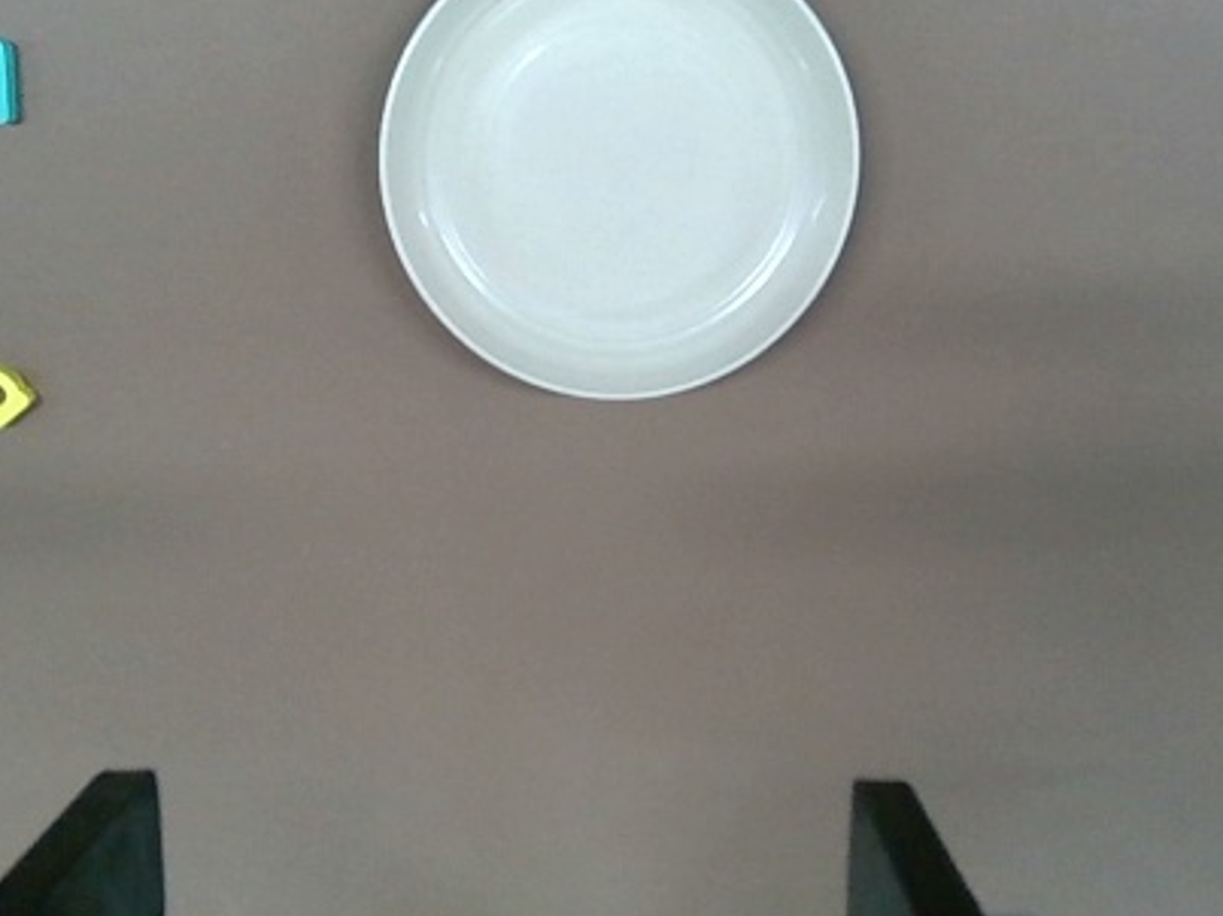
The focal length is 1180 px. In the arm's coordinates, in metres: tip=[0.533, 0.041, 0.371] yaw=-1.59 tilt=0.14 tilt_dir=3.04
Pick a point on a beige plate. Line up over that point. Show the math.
Beige plate: at (620, 156)
Going straight down, the gripper lands at: (569, 302)
Offset right in the picture ≈ 0.023 m
Offset up in the picture ≈ 0.063 m
Picture right, in the arm's axes = (cos(yaw), sin(yaw)) = (cos(-1.59), sin(-1.59)) = (-0.019, -1.000)
Picture up, in the arm's axes = (-sin(yaw), cos(yaw)) = (1.000, -0.019)
Move = offset right · picture right + offset up · picture up = 0.023 · (-0.019, -1.000) + 0.063 · (1.000, -0.019) = (0.063, -0.024) m
Goal = tip + move = (0.533, 0.041) + (0.063, -0.024) = (0.596, 0.017) m
Distance to move = √(0.063² + (-0.024)²) = 0.067 m
Lined up to begin with (within 0.02 m)? 0.067 ≥ 0.02, so no
